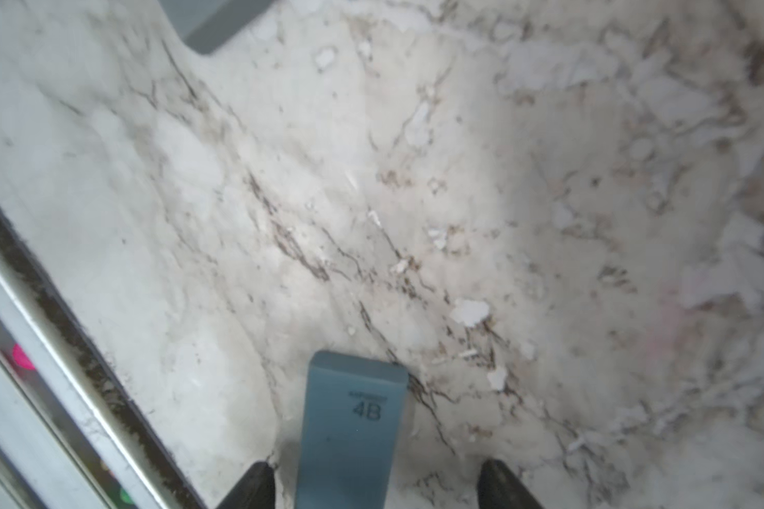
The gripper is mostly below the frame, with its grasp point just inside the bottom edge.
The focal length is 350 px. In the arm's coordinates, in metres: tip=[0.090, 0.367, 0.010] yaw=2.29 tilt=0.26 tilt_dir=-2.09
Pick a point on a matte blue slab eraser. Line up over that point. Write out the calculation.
Matte blue slab eraser: pixel (353, 425)
Where the gripper would land: (369, 484)
Gap right in the image ≈ -0.004 m
Gap up in the image ≈ 0.020 m
Image right, in the arm's axes = (cos(yaw), sin(yaw)) = (cos(2.29), sin(2.29)) = (-0.659, 0.752)
Image up, in the arm's axes = (-sin(yaw), cos(yaw)) = (-0.752, -0.659)
Move = gap right * image right + gap up * image up = -0.004 * (-0.659, 0.752) + 0.020 * (-0.752, -0.659) = (-0.012, -0.016) m
New position = tip + move = (0.090, 0.367) + (-0.012, -0.016) = (0.078, 0.351) m
Distance to move = sqrt((-0.012)^2 + (-0.016)^2) = 0.02000 m
Lined up before moving (within 0.02 m)? 0.02000 >= 0.02, so no
